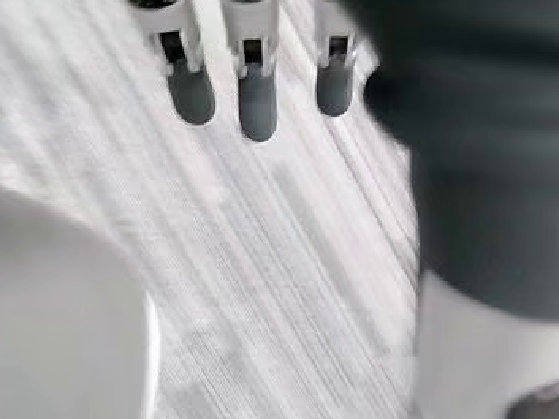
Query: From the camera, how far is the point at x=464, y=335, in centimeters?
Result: 7.6 centimeters
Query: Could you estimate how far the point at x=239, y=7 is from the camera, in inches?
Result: 4.7 inches
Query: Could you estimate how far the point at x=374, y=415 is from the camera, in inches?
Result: 27.1 inches
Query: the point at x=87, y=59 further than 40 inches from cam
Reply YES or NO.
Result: NO
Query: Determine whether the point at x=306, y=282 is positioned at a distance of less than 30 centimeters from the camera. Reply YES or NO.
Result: NO
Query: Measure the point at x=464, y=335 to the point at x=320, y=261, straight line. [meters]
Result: 0.596 meters
